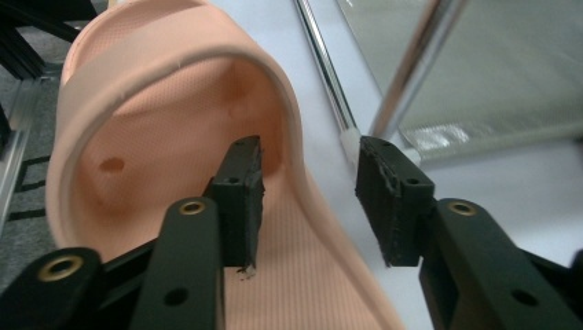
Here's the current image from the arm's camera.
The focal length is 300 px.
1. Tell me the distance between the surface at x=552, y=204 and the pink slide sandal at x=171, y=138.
0.198 metres
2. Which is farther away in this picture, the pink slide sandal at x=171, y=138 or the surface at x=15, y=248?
The surface at x=15, y=248
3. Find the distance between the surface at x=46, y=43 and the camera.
1.139 metres
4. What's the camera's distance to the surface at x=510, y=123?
0.173 metres
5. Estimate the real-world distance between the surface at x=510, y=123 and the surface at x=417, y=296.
0.117 metres
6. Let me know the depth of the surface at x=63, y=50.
1.131 metres
